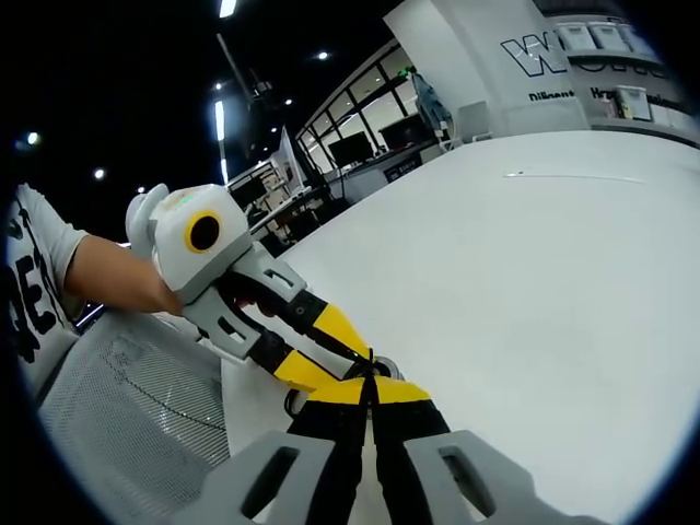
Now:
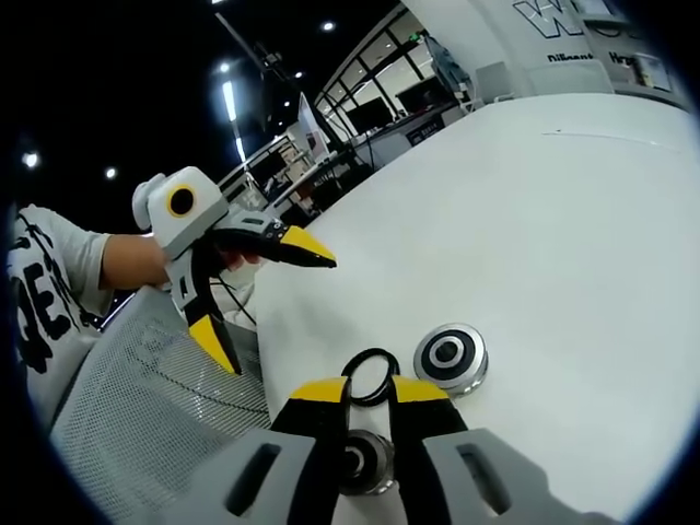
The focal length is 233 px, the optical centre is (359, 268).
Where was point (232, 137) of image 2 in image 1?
[218, 157]
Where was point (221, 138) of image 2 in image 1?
[208, 156]
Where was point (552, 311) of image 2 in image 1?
[478, 352]
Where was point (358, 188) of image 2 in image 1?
[328, 225]
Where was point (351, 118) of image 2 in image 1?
[333, 151]
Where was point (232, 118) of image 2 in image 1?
[220, 138]
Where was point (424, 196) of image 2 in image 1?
[384, 238]
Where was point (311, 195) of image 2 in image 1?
[288, 223]
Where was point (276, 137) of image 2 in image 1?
[259, 162]
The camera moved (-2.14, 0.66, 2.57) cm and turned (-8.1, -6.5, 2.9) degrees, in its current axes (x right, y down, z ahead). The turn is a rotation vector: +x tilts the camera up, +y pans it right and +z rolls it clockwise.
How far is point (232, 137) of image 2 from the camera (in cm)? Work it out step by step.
In image 1: (218, 157)
Lens distortion: too large to triangulate
Depth by eye ≈ 340.2 cm
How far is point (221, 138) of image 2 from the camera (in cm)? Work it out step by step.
In image 1: (208, 156)
Lens distortion: too large to triangulate
Depth by eye ≈ 319.0 cm
